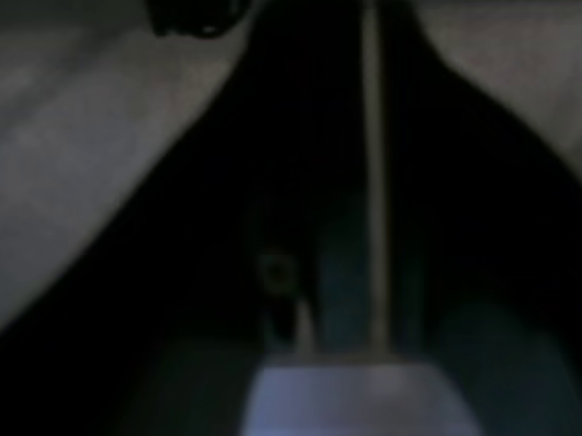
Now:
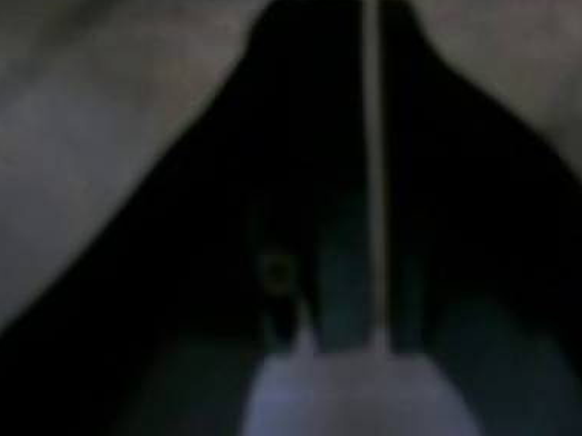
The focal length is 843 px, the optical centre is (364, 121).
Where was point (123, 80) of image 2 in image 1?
[113, 121]
